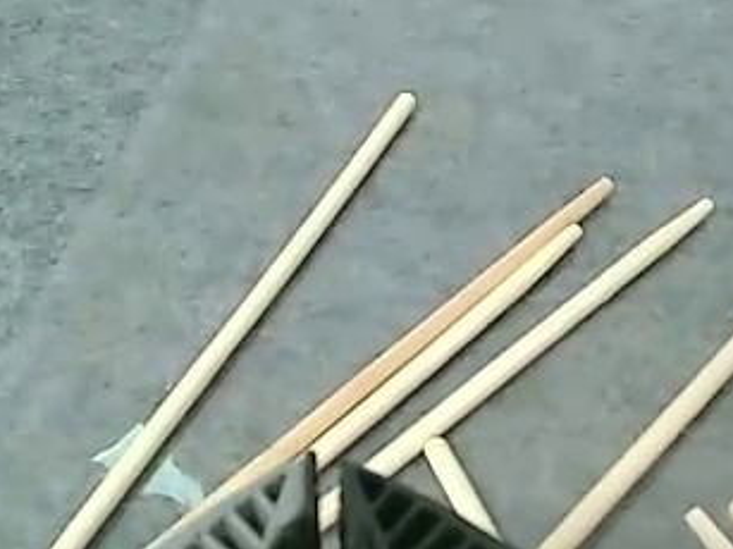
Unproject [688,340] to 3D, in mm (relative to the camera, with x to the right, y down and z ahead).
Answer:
(76, 15, 250)

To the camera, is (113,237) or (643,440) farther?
(113,237)

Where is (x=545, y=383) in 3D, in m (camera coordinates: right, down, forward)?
(0.041, 0.025, 0.246)

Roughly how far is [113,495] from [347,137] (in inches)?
4.72

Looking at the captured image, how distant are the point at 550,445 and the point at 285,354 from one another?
0.066m

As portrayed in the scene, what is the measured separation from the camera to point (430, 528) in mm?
119

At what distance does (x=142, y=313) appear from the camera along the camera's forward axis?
0.269 m

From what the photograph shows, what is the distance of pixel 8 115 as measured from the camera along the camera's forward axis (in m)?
0.319

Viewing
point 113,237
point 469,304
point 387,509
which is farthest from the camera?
point 113,237

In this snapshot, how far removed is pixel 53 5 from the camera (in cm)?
35.0

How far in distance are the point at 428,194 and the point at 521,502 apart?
0.092m

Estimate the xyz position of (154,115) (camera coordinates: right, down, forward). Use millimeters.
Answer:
(-61, -46, 314)

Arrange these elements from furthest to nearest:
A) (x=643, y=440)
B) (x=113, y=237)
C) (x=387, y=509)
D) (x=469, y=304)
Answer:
(x=113, y=237) → (x=469, y=304) → (x=643, y=440) → (x=387, y=509)

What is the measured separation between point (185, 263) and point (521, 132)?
0.323 ft

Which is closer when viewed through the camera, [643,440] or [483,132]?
[643,440]

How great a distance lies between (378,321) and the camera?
0.261 metres

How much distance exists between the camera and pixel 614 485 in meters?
0.226

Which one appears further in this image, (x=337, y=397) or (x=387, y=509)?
(x=337, y=397)

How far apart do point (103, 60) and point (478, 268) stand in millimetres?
139

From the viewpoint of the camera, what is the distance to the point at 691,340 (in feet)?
0.818

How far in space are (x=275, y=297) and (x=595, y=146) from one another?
0.097 meters

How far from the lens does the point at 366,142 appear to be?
11.62 inches

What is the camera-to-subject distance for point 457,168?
0.954 feet
